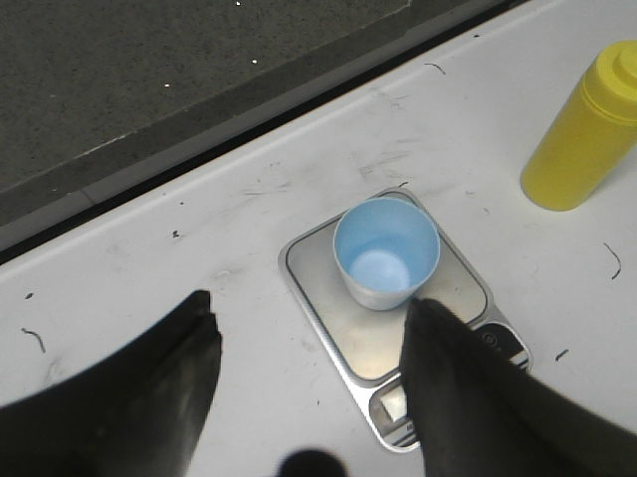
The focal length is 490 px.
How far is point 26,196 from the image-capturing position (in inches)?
16.74

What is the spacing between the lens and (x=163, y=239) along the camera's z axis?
489mm

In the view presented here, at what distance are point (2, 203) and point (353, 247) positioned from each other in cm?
30.0

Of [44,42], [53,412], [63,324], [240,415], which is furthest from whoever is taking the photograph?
[44,42]

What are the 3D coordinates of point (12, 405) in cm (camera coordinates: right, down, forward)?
(-4.3, 2.6, 6.8)

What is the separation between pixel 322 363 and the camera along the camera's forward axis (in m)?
0.427

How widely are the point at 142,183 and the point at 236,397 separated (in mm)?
250

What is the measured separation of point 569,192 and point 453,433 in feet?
1.374

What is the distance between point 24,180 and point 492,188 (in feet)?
1.419

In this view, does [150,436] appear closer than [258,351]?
Yes

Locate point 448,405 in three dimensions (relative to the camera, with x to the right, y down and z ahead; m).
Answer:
(0.024, 0.036, 0.093)

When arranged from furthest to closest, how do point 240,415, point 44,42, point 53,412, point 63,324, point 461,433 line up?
point 44,42 > point 63,324 > point 240,415 > point 461,433 > point 53,412

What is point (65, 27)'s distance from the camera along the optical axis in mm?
493

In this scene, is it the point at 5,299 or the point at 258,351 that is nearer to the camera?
the point at 258,351

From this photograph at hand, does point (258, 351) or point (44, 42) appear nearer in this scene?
point (258, 351)

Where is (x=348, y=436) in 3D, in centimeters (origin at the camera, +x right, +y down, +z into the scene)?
(2.4, 17.9, 39.9)

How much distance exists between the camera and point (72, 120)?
43.9cm

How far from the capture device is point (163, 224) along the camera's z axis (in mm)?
497

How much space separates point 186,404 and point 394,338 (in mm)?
320

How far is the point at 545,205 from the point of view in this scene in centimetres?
48.0

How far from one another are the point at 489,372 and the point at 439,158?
1.499 ft

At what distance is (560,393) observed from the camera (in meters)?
0.408

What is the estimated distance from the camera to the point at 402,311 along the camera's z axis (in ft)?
1.333
